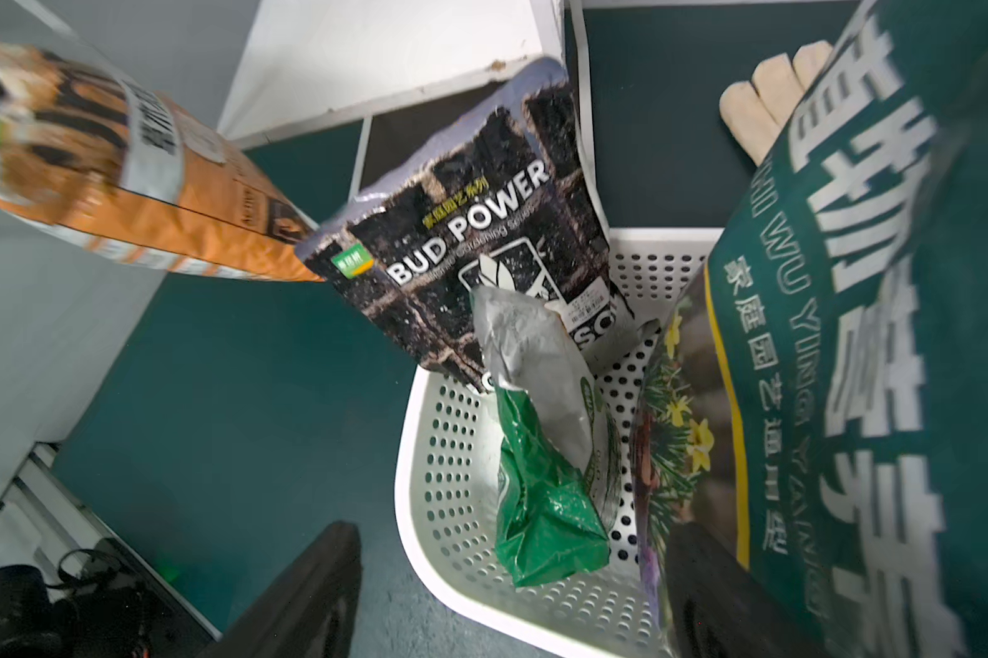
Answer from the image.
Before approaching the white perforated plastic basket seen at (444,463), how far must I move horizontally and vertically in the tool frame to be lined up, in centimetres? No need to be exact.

left by 5 centimetres / down by 16 centimetres

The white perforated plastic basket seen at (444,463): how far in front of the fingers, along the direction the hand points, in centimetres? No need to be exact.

18 centimetres

